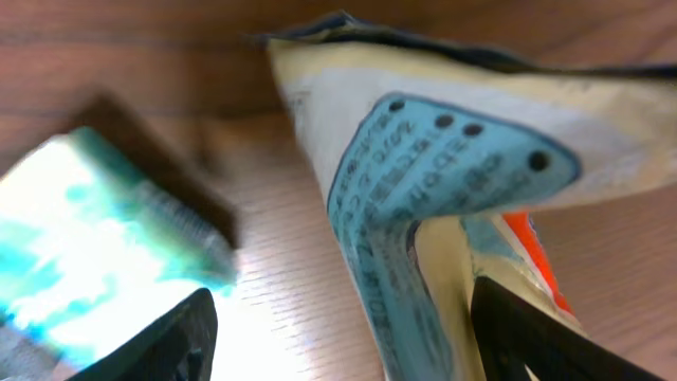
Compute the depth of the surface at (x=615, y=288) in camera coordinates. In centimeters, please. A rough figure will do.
21 centimeters
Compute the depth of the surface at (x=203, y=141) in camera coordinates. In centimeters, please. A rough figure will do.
13 centimeters
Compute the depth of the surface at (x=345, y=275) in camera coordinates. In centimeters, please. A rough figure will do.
16 centimeters
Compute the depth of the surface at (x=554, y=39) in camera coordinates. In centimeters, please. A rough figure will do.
17 centimeters
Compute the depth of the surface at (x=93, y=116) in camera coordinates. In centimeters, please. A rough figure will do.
12 centimeters
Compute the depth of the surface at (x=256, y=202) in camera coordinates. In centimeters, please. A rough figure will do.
14 centimeters
